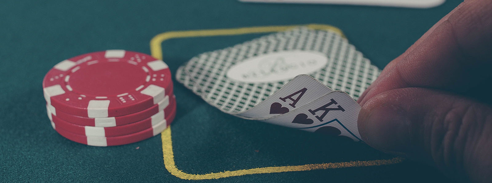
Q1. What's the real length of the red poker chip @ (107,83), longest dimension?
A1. ~1.5 inches

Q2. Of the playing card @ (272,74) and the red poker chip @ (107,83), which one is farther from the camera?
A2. the playing card

